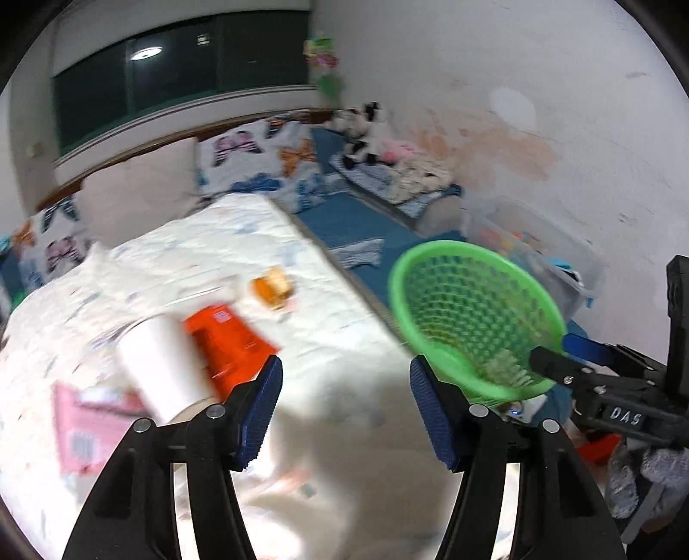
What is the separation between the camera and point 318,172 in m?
1.20

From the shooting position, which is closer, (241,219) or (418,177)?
(241,219)

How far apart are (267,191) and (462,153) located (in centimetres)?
83.5

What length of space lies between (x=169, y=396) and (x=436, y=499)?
215mm

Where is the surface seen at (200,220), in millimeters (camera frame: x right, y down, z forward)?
(-288, -146, 464)

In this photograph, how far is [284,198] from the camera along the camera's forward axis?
1.10 meters

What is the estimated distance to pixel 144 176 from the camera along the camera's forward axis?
0.77 m

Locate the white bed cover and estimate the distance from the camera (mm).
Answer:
(301, 345), 258 mm

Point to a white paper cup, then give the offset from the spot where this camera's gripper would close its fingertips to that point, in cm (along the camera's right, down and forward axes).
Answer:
(166, 366), offset (-13.6, 2.2, 3.4)

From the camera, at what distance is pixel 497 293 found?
1.326 feet

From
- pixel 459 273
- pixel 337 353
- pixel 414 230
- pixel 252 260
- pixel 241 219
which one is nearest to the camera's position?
pixel 337 353

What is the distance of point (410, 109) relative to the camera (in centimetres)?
100.6

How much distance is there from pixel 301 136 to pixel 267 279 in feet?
3.45

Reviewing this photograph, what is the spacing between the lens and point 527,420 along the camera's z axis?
44.3cm

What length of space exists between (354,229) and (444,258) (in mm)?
682

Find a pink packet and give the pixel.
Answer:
[86,427]

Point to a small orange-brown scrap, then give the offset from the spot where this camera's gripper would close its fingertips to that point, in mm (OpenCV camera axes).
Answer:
(271, 289), offset (-79, -39, 156)

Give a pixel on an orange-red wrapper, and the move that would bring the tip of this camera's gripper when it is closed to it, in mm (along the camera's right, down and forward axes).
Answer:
(228,340), offset (-112, 12, 109)

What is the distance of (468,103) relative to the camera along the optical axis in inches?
29.40

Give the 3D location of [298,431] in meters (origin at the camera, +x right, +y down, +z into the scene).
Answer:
(-0.036, 0.112, 0.192)

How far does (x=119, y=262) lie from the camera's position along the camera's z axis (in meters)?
0.37
